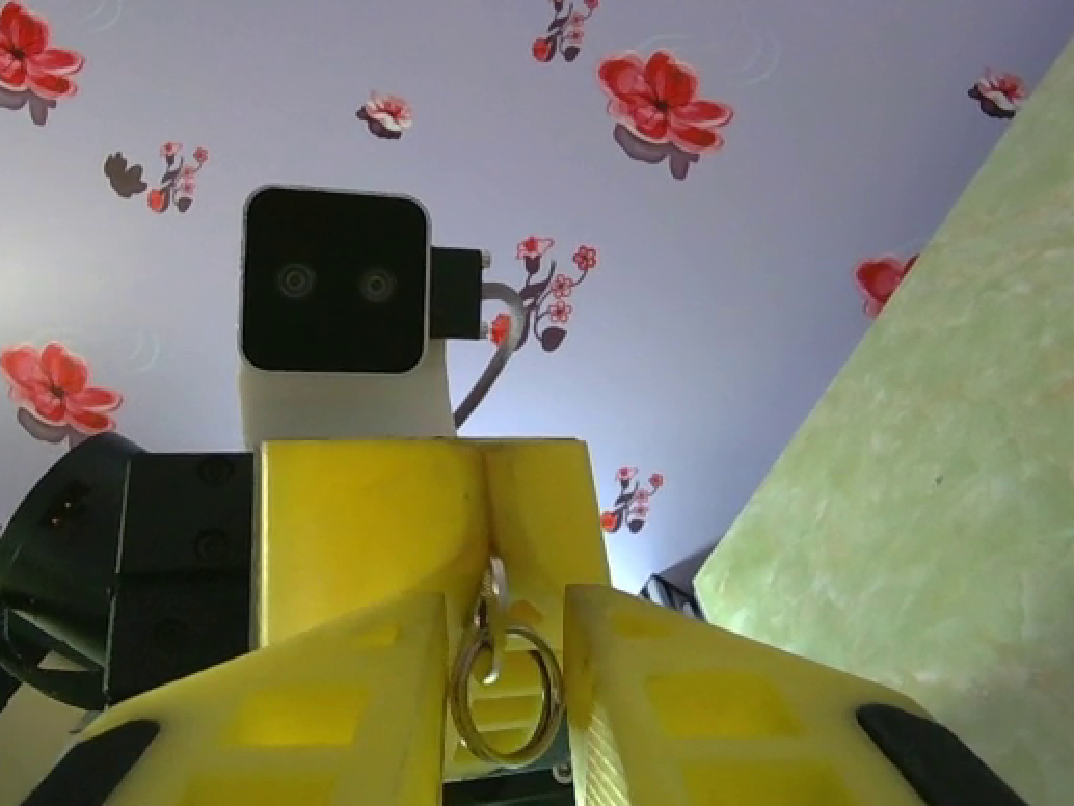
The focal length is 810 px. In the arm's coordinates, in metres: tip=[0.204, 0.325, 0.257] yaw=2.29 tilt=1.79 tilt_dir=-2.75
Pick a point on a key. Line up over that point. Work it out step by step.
Key: pixel (489, 603)
Going straight down, the gripper lands at: (505, 625)
Offset right in the image ≈ 0.000 m
Offset up in the image ≈ 0.003 m
Image right, in the arm's axes = (cos(yaw), sin(yaw)) = (cos(2.29), sin(2.29)) = (-0.659, 0.752)
Image up, in the arm's axes = (-sin(yaw), cos(yaw)) = (-0.752, -0.659)
Move = offset right × image right + offset up × image up = 0.000 × (-0.659, 0.752) + 0.003 × (-0.752, -0.659) = (-0.002, -0.002) m
New position = tip + move = (0.204, 0.325) + (-0.002, -0.002) = (0.202, 0.323) m
Distance to move = √((-0.002)² + (-0.002)²) = 0.003 m
Lined up before the move (within 0.02 m)? 0.003 < 0.02, so yes
